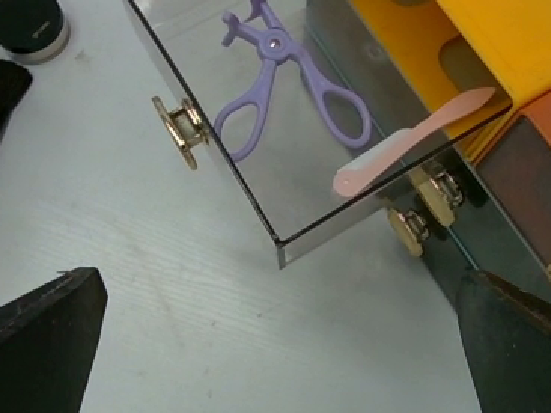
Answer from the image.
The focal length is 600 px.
> Which direction, left or right in the image, do you nudge the pink spatula near (405, 143) to move it nearer the purple eyelash curler near (274, 45)?
left
> If the pink spatula near (405, 143) and the purple eyelash curler near (274, 45) were both pushed leftward across the camera's view, which of the pink spatula near (405, 143) or the purple eyelash curler near (274, 45) would be in the lead?
the purple eyelash curler
> After a quarter turn clockwise of the image, which of the pink spatula near (405, 143) or the purple eyelash curler near (274, 45) lies closer to the left edge?
the pink spatula
